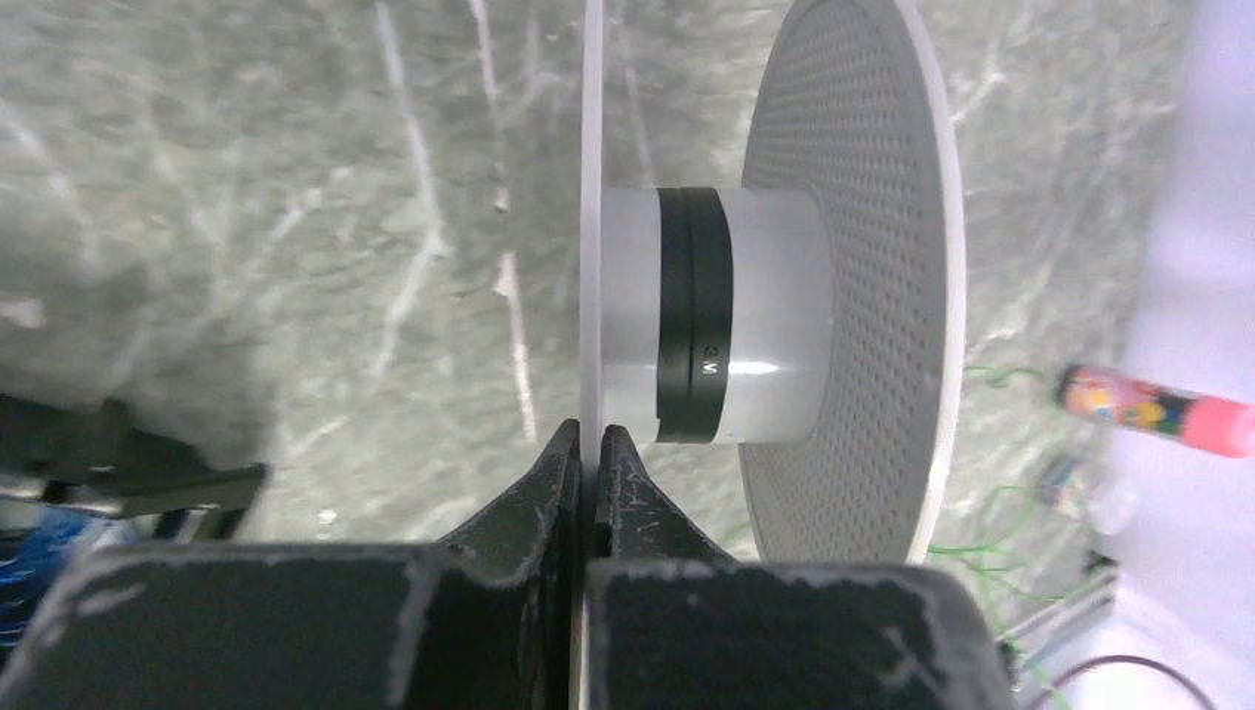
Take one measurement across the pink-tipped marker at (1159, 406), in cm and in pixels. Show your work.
True size ≈ 3.8 cm
Endpoints: (1153, 432), (1165, 386)
Size in pixels = sqrt((1165 - 1153)^2 + (432 - 386)^2) = 48 px
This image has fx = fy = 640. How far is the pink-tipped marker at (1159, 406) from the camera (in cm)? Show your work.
Distance from the camera = focal length * true size / size in pixels = 640 * 3.8 / 48 = 50.7 cm
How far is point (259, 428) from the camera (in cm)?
27.0
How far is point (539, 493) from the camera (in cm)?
9.9
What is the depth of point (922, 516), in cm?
12.3
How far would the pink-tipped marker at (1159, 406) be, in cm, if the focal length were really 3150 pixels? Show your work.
Distance from the camera = focal length * true size / size in pixels = 3150 * 3.8 / 48 = 249.4 cm
